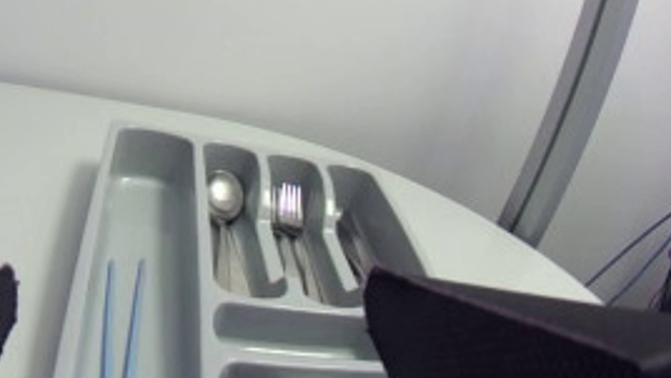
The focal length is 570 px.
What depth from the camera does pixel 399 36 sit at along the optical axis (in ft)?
2.733

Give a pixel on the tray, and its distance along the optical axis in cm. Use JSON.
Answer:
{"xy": [76, 329], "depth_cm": 30.0}

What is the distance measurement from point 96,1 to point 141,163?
27.9cm

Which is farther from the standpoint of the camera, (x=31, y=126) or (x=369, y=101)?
(x=369, y=101)

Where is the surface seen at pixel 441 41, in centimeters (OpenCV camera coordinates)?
(17.2, -22.3, 85.9)

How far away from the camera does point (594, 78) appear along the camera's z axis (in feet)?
2.157

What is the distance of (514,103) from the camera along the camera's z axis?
37.79 inches

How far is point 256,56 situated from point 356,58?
0.496 ft

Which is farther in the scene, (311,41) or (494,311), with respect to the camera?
(311,41)

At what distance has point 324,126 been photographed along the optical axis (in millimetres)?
868

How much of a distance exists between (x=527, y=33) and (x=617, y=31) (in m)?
0.283

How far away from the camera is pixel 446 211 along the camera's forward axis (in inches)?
29.12

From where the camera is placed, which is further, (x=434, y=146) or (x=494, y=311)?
(x=434, y=146)

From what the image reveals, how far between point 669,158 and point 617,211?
18.7 cm

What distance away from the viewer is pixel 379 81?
859mm

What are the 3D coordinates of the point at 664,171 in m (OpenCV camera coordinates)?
(0.791, -0.021, 1.192)

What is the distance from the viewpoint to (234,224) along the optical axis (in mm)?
542

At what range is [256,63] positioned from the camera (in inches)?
30.92
